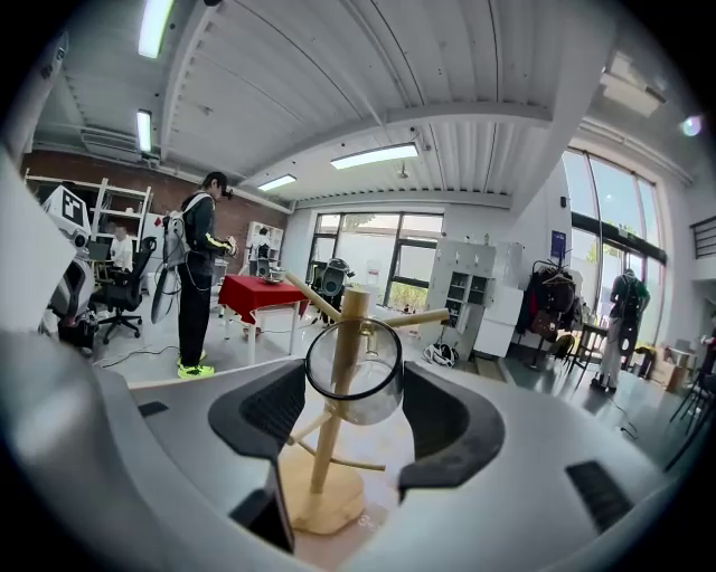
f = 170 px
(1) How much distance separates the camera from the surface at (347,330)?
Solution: roughly 3.7 in
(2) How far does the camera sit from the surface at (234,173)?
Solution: roughly 120.8 in
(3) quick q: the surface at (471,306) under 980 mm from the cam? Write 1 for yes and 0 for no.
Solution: 0
